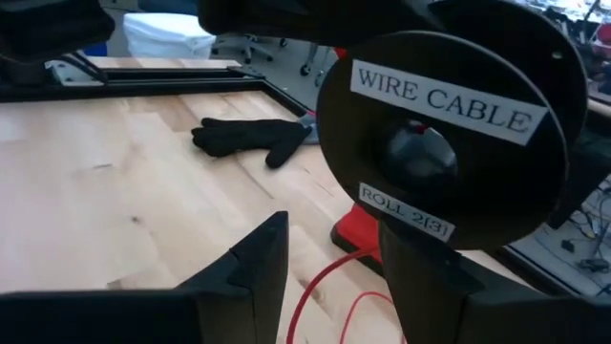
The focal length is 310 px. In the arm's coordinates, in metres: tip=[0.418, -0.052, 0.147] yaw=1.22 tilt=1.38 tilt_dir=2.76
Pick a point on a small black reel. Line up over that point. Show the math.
Small black reel: at (406, 153)
Going straight down, the gripper lands at: (337, 225)
Error right in the image ≈ 0.013 m
Error up in the image ≈ -0.002 m
Image right, in the arm's axes = (cos(yaw), sin(yaw)) = (cos(1.22), sin(1.22)) = (0.344, 0.939)
Image up, in the arm's axes = (-sin(yaw), cos(yaw)) = (-0.939, 0.344)
Move = error right * image right + error up * image up = 0.013 * (0.344, 0.939) + (-0.002) * (-0.939, 0.344) = (0.006, 0.012) m
Goal = tip + move = (0.418, -0.052) + (0.006, 0.012) = (0.424, -0.040) m
Distance to move = sqrt(0.006^2 + 0.012^2) = 0.013 m
Lined up before the move (within 0.02 m)? 0.013 < 0.02, so yes
